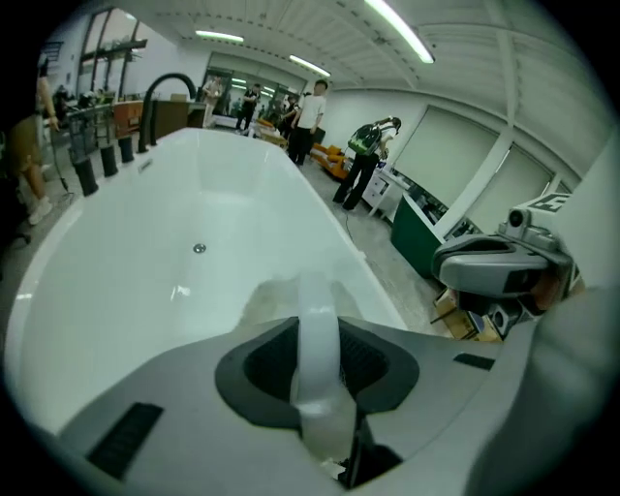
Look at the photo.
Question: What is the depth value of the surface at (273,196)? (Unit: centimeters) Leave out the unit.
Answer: 84.3

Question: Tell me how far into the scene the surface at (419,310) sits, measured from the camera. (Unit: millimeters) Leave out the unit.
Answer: 1283

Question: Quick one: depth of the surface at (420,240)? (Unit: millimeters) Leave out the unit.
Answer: 1686

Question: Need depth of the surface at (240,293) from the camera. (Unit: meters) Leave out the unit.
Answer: 0.586

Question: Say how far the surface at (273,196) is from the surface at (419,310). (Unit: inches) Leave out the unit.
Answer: 69.3

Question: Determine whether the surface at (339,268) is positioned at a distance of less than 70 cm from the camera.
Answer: yes

